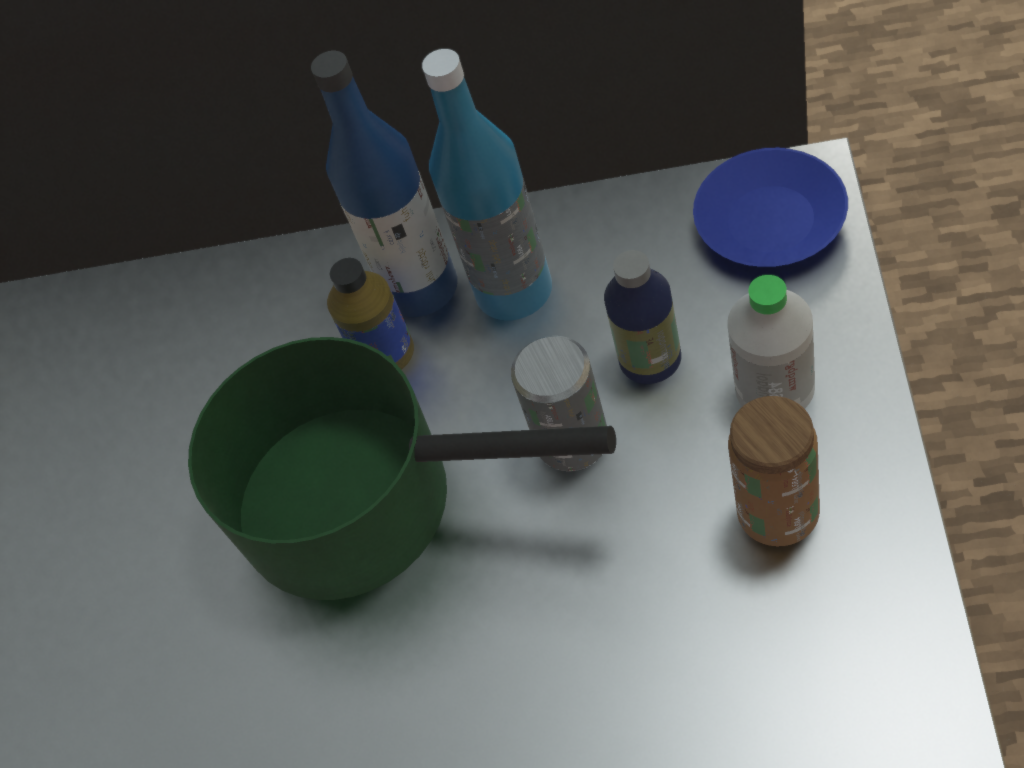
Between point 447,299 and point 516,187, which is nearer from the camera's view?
point 516,187

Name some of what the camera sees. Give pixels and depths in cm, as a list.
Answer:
- bottle [368, 311]: 127.9 cm

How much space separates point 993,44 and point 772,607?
1845mm

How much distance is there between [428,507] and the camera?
1.22 m

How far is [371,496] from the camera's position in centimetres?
128.0

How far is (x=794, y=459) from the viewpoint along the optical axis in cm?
107.1

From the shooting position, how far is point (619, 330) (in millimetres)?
1235

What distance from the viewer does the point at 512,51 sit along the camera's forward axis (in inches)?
68.76

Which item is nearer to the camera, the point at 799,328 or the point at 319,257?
the point at 799,328

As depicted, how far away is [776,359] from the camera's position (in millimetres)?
1168

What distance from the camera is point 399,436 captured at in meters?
1.31

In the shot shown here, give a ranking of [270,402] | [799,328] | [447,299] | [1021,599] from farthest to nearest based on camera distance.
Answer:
[1021,599]
[447,299]
[270,402]
[799,328]

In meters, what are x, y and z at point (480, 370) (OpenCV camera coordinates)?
(-0.029, -0.013, 1.337)

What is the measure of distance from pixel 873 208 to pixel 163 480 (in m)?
1.57

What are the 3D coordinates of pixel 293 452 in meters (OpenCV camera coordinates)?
(-0.202, 0.063, 1.322)

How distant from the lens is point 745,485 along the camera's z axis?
3.642 ft

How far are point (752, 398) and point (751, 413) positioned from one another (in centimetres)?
13.4

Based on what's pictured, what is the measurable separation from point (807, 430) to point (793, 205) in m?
0.35
